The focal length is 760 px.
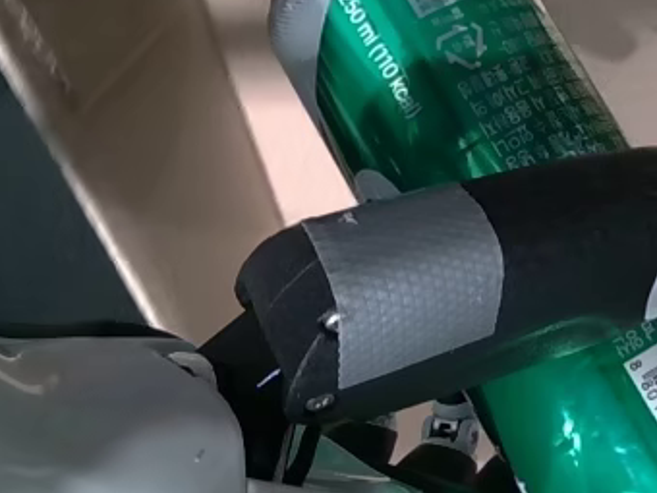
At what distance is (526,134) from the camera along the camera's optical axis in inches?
5.64

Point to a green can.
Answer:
(580, 414)

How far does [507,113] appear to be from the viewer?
145mm

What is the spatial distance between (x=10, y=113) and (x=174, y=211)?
113 mm

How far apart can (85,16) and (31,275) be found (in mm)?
213

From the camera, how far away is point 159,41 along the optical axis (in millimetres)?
247

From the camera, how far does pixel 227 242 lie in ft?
0.947

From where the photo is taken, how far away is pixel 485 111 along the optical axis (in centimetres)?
14.6

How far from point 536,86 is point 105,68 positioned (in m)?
0.127

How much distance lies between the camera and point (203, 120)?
0.275m

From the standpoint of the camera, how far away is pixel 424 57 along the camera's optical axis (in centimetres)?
15.3

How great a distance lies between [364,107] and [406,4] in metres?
0.023

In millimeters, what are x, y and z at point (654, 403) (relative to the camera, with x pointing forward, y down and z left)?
(124, 27, -56)

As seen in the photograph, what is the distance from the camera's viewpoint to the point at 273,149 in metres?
0.310

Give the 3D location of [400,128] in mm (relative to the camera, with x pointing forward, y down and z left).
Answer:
(155, -24, -15)
